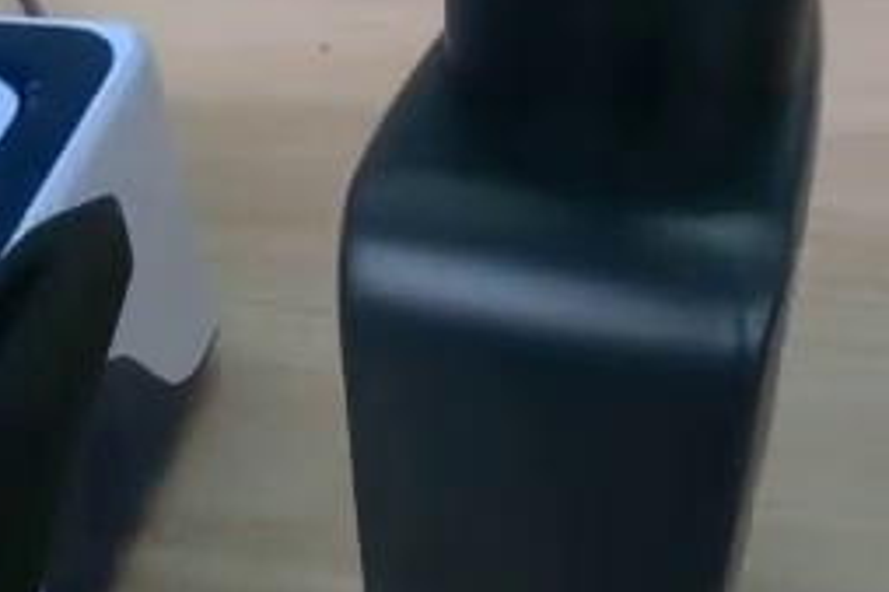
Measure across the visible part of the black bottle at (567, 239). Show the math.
Real size ≈ 3.6 cm
Endpoints: (345, 213), (797, 267)
Apparent size = sqrt((797 - 345)^2 + (267 - 213)^2) = 455 px
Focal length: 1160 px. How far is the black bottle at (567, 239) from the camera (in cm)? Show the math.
Distance = focal length * real size / apparent size = 1160 * 3.6 / 455 = 9.2 cm
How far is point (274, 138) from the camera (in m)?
0.300
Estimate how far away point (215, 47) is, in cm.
33.9
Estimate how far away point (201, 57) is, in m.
0.333
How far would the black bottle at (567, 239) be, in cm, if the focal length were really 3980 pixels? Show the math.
Distance = focal length * real size / apparent size = 3980 * 3.6 / 455 = 31.5 cm
